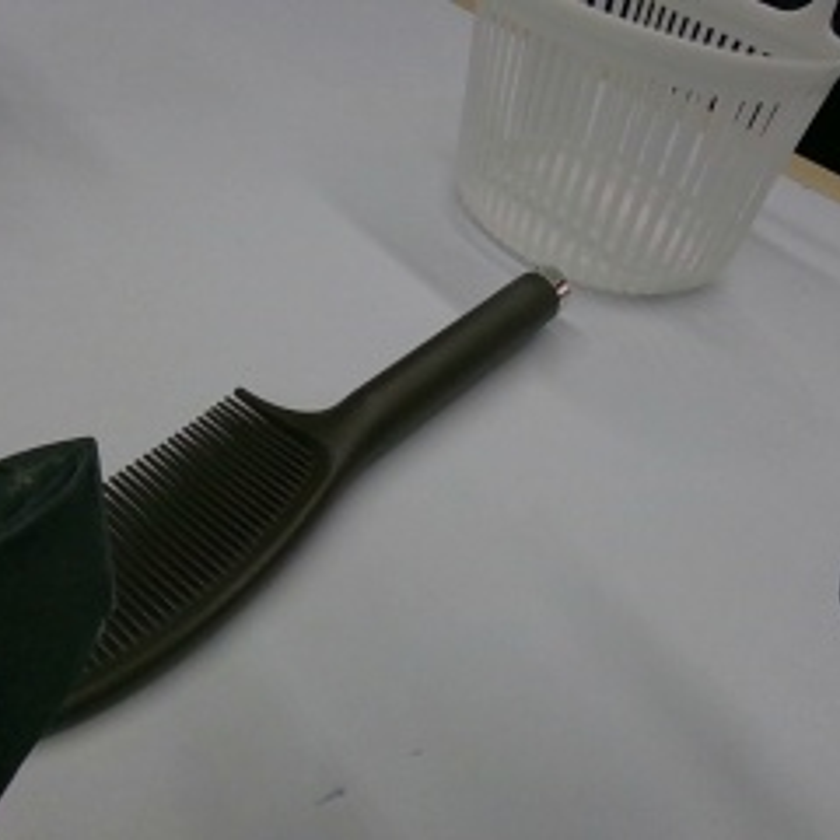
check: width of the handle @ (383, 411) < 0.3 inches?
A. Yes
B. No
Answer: B
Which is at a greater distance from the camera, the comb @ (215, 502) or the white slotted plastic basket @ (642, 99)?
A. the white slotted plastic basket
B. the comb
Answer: A
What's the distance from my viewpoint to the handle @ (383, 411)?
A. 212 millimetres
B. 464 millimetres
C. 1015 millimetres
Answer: A
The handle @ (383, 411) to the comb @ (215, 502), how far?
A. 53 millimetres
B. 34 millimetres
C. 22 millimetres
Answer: A
